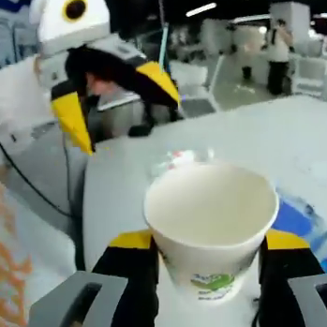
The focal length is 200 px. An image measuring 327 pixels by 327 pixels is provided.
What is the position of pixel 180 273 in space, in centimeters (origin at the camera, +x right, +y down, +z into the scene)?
(0.6, 5.2, 8.5)

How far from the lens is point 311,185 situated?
0.373 m

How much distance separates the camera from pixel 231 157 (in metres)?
0.533

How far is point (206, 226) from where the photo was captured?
7.1cm

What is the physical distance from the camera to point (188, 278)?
0.084 meters

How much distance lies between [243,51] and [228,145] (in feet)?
15.068

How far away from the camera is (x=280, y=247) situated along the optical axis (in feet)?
0.244

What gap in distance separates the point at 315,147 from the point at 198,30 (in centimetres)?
491.2

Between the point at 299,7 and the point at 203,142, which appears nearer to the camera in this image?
the point at 203,142

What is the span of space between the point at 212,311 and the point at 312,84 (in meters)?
2.702

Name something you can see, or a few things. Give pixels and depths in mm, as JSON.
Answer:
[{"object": "cup", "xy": [210, 224], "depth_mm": 72}]

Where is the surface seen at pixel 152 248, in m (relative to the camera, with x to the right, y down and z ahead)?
(-0.007, 0.040, 0.088)

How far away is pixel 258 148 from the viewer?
0.545 meters

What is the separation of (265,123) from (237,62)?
14.530ft

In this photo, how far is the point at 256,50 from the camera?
3.750 meters

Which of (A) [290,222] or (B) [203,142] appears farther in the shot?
(B) [203,142]

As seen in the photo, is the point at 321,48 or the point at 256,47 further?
the point at 256,47

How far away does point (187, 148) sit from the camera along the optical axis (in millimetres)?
621
